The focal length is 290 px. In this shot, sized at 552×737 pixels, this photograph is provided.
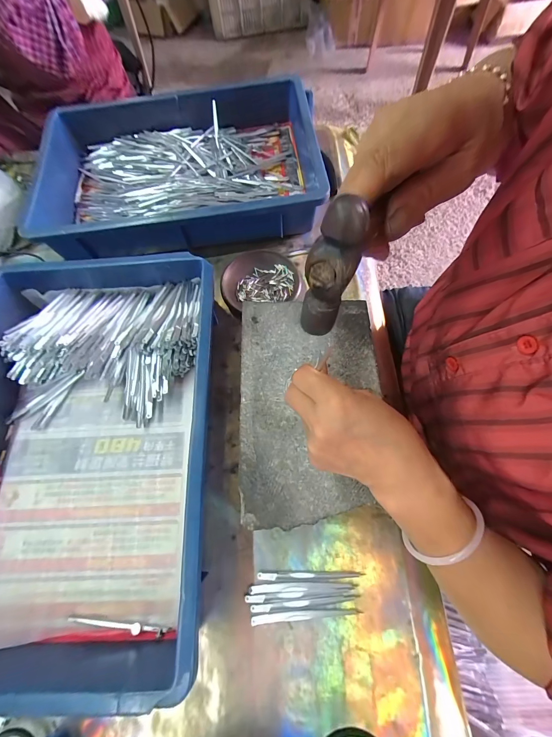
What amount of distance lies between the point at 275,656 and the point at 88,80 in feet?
3.687

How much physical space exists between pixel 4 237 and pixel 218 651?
2.169 feet

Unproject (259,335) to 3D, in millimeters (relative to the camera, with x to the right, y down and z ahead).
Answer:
(-20, -38, 335)

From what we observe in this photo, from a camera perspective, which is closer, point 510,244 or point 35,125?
point 510,244

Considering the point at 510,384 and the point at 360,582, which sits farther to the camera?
the point at 360,582

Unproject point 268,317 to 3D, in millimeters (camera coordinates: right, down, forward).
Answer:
(-9, -61, 343)

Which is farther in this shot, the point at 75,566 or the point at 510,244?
the point at 75,566

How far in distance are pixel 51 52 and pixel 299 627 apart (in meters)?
0.948

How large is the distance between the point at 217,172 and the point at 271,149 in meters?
0.120

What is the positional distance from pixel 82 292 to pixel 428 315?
1.475 feet

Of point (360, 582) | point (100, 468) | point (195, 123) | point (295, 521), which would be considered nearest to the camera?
point (295, 521)

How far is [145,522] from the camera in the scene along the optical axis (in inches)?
12.48

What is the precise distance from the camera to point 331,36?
1563mm

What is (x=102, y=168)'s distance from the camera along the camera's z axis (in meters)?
0.525

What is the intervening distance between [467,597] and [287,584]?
0.523ft

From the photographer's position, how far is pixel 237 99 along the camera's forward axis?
1.677 ft

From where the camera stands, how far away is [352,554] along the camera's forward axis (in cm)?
29.8

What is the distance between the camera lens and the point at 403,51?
4.703 ft

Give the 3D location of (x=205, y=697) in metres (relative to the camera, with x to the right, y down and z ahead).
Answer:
(-0.065, 0.306, 0.265)

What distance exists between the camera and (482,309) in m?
0.229

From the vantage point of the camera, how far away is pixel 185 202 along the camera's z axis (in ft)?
1.495

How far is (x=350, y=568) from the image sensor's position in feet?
0.966

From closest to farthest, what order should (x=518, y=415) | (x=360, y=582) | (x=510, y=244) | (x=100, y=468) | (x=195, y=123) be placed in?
(x=518, y=415) < (x=510, y=244) < (x=360, y=582) < (x=100, y=468) < (x=195, y=123)
